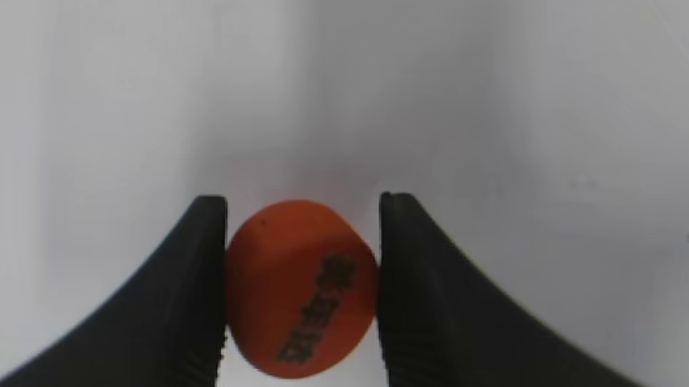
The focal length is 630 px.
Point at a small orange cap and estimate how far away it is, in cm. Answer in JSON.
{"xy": [299, 286], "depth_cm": 10.2}
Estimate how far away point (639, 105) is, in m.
0.12
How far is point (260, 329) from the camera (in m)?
0.10
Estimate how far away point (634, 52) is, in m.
0.12
